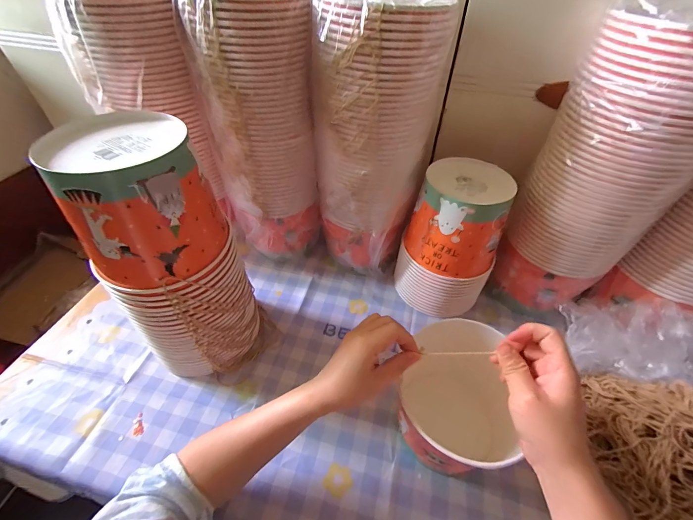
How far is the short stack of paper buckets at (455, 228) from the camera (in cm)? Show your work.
Opposite edges: (478, 159), (426, 314)
Actual size ≈ 27.8 cm
Apparent size = sqrt((478 - 426)^2 + (314 - 159)^2) = 163 px
Focal length ≈ 320 px
Distance from the camera = focal length * actual size / apparent size = 320 * 27.8 / 163 = 54.6 cm
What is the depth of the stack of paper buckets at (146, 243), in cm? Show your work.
Opposite edges: (92, 115), (235, 368)
Actual size ≈ 37.3 cm
Apparent size = sqrt((235 - 92)^2 + (368 - 115)^2) = 291 px
Distance from the camera = focal length * actual size / apparent size = 320 * 37.3 / 291 = 41.0 cm
